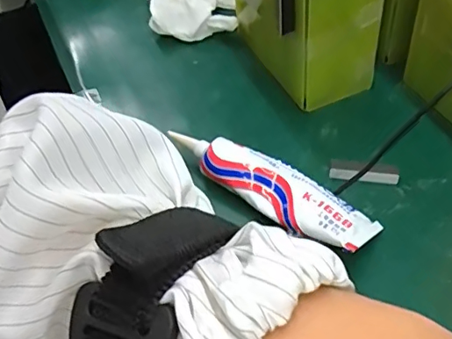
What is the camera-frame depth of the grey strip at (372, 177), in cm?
40.1
